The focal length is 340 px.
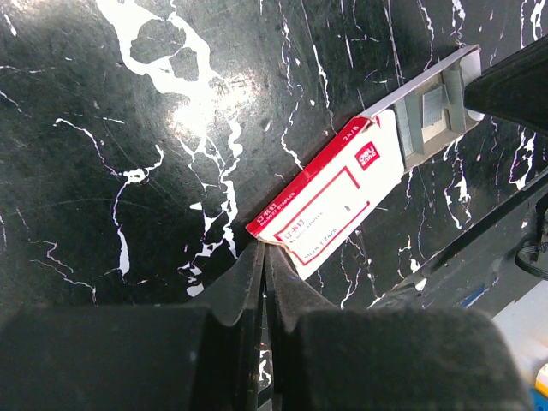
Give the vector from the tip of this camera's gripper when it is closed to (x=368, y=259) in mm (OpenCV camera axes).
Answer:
(60, 11, 43)

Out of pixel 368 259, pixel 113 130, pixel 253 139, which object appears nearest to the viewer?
pixel 113 130

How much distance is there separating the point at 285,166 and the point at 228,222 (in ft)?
0.11

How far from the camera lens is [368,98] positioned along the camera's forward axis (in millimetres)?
147

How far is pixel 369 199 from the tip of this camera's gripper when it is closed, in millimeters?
53

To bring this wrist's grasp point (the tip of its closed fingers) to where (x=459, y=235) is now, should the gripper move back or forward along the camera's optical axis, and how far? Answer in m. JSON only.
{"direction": "forward", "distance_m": 0.079}

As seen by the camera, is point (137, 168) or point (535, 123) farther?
point (535, 123)

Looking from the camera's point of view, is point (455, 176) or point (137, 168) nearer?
point (137, 168)

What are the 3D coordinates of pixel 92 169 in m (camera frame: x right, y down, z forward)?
(-0.057, -0.013, 0.108)

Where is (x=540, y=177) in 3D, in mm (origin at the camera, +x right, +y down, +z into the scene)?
(206, -23, 250)

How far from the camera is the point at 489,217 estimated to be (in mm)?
246

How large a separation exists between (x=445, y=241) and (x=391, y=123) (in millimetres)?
116

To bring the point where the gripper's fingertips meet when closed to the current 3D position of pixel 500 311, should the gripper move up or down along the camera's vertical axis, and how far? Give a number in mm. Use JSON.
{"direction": "down", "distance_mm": 81}

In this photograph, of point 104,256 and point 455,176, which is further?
point 455,176

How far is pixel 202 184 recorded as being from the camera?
0.13 meters

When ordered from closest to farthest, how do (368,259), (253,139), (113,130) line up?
(113,130) → (253,139) → (368,259)

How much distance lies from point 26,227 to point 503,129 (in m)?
0.25

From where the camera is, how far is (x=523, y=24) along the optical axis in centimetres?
17.4

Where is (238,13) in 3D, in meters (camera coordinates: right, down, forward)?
(-0.010, -0.064, 0.109)

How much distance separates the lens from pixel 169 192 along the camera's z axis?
123mm

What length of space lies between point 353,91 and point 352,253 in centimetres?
8.6

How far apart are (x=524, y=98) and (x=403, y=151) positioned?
0.05m

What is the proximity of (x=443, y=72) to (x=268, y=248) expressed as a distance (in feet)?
0.39

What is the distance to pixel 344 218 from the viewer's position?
15.1 centimetres

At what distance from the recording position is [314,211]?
0.14 meters

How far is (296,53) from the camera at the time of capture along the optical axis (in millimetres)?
124

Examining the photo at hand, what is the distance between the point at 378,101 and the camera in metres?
0.15
